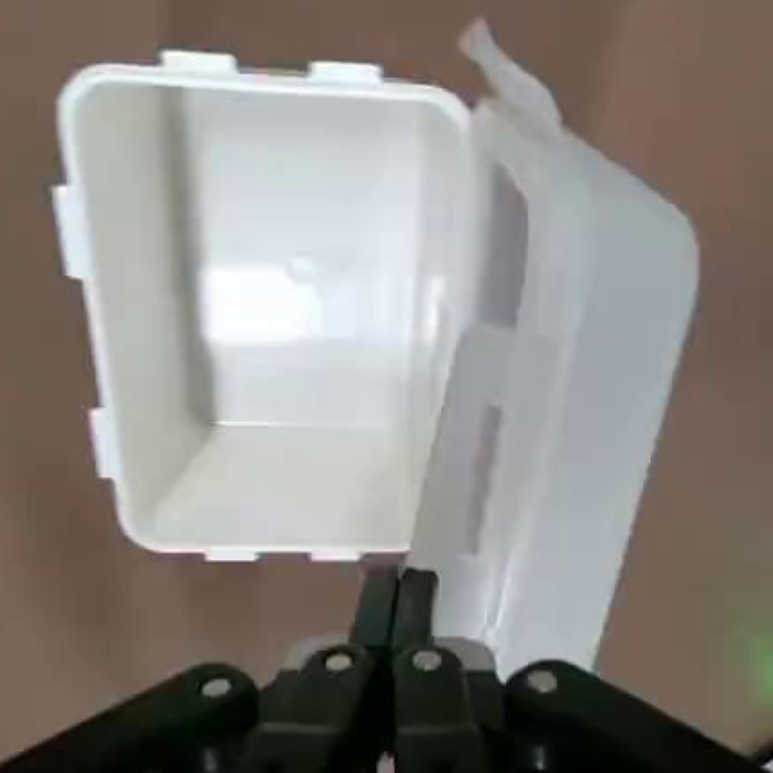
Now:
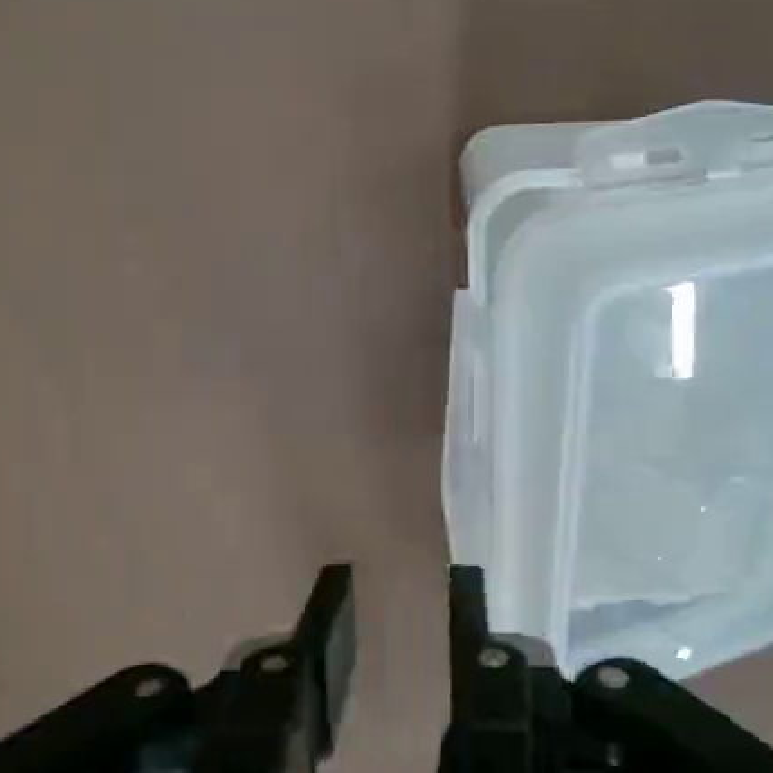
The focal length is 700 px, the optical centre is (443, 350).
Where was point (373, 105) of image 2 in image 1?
[69, 25]
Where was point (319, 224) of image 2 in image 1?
[20, 144]
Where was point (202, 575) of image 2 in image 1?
out of view
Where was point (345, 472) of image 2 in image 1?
[63, 418]
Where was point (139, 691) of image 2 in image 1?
on the gripper
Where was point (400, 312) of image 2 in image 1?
hidden
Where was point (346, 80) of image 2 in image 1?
out of view
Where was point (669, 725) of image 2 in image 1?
on the gripper
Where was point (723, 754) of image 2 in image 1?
on the gripper
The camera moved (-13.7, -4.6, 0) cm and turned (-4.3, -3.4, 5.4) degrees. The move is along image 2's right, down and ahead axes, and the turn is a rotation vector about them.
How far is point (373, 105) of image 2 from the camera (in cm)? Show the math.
Same point in image 1: (69, 25)
Lens distortion: small
Corrected for the turn = (69, 25) rotated by (4.3, 3.4, -5.4) degrees = (77, 6)
Parallax in x = 77 - 373 = -296 px
Pixels from centre = 77 - 443 = -366 px
Depth = (focal length × move right - pixels from centre × move ahead) / parallax = (700 × (-13.7) - (-366) × 0) / (-296) = (-9590 - 0) / (-296) = -9590 / (-296) = 32.4 cm
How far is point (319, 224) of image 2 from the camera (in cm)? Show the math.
Same point in image 1: (20, 144)
Lens distortion: small
Corrected for the turn = (20, 144) rotated by (4.3, 3.4, -5.4) degrees = (47, 133)
Parallax in x = 47 - 319 = -272 px
Pixels from centre = 47 - 443 = -396 px
Depth = (focal length × move right - pixels from centre × move ahead) / parallax = (700 × (-13.7) - (-396) × 0) / (-272) = (-9590 - 0) / (-272) = -9590 / (-272) = 35.3 cm
